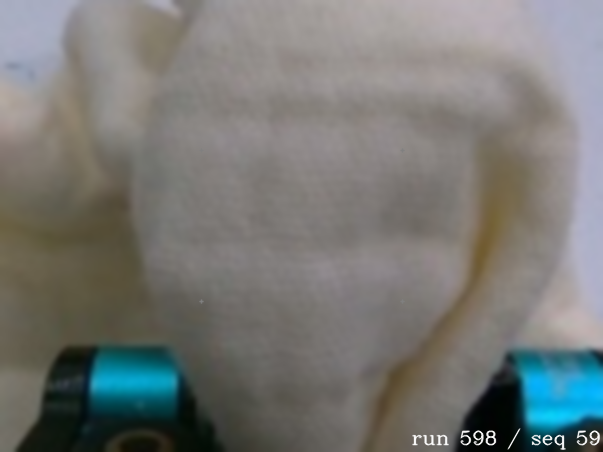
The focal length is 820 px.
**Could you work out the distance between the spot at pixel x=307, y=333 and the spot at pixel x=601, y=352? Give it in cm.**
3.7 cm

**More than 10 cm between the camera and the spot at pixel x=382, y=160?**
no

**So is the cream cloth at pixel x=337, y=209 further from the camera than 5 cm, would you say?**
yes

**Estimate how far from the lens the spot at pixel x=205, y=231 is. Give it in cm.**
6.9 cm

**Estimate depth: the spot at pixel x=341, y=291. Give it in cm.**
7.1 cm

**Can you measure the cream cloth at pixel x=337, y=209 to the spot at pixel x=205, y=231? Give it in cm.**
1.1 cm

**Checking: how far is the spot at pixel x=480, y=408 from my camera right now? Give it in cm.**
8.4 cm

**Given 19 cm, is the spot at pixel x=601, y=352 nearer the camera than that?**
yes

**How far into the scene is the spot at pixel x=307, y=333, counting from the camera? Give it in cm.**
7.1 cm

